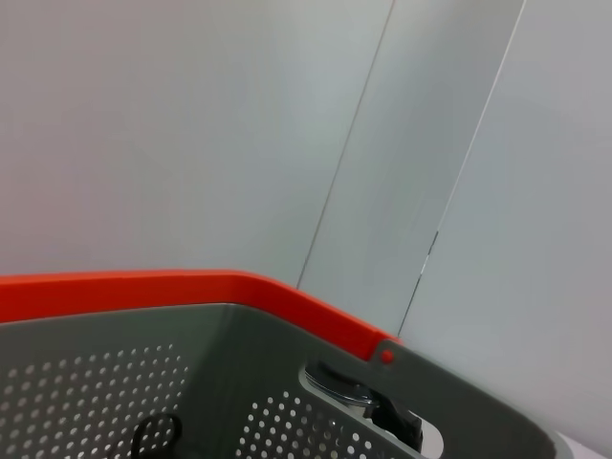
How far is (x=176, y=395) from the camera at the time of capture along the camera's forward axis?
1.401 ft

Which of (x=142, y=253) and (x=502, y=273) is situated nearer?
(x=142, y=253)

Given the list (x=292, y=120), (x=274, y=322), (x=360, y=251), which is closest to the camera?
(x=274, y=322)

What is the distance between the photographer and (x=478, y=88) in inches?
34.09

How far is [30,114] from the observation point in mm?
339

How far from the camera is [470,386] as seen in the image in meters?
0.369

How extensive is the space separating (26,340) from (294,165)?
314mm

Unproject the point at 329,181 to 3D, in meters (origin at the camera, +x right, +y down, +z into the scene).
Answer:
(0.032, -0.057, 0.633)

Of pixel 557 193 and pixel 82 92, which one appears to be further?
pixel 557 193

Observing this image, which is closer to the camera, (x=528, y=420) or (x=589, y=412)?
(x=528, y=420)

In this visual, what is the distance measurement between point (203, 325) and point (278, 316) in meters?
0.057

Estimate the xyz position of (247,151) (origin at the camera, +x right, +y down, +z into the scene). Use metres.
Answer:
(-0.046, -0.071, 0.503)

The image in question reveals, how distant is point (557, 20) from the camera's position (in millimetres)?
865

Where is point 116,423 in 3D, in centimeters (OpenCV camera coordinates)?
(-12.2, 12.6, 39.2)

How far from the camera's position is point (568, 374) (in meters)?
0.877

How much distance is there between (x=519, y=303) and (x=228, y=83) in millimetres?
647

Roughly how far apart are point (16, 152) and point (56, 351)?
11.8 centimetres

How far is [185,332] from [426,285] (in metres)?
0.649

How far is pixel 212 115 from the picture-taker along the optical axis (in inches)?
17.84

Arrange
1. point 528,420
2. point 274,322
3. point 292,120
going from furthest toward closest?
1. point 292,120
2. point 274,322
3. point 528,420

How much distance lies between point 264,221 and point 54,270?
216 mm

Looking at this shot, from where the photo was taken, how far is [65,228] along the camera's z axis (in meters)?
0.389

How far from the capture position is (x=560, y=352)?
88.2cm
